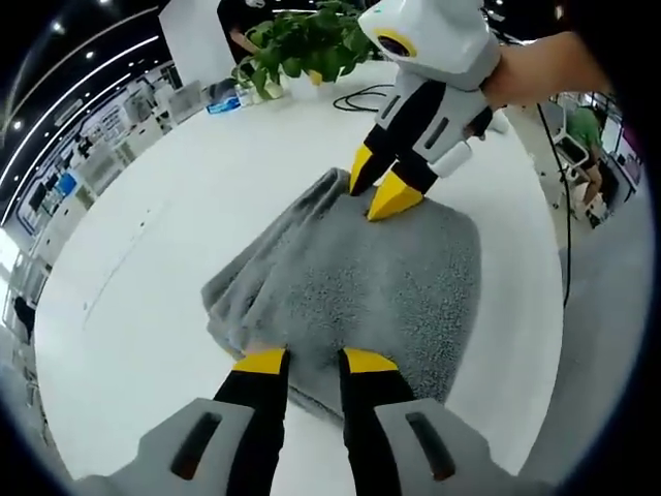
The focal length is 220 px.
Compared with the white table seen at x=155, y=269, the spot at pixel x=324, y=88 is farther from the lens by 26.6 cm.
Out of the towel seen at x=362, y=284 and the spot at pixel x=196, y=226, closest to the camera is the towel seen at x=362, y=284.
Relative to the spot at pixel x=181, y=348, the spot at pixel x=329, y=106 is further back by 28.2 cm.
